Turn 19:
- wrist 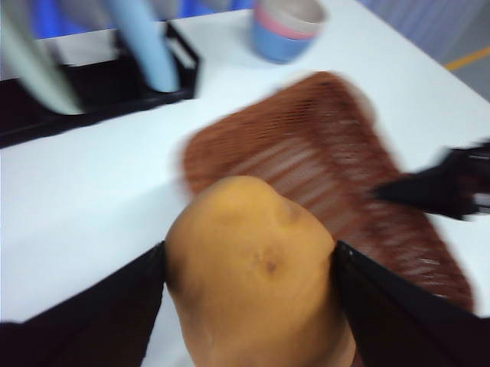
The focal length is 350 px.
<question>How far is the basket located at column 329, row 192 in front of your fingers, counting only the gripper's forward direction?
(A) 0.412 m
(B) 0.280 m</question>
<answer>B</answer>
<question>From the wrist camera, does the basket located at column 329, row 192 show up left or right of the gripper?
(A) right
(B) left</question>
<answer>A</answer>
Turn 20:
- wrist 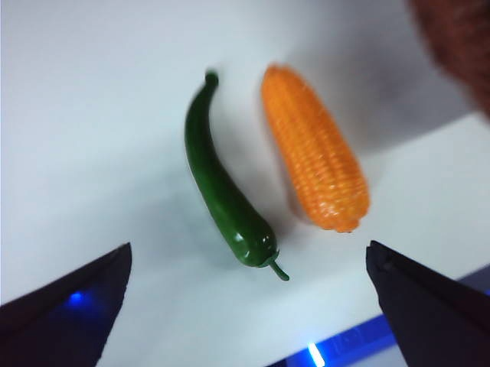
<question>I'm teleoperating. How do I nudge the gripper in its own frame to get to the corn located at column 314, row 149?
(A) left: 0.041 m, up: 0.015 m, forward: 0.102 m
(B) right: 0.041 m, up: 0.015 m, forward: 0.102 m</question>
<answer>B</answer>
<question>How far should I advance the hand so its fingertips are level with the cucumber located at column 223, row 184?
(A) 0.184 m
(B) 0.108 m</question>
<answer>B</answer>
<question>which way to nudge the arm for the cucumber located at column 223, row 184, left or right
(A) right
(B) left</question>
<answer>B</answer>
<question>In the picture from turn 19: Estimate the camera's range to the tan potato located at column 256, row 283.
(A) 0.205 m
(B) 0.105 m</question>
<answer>B</answer>
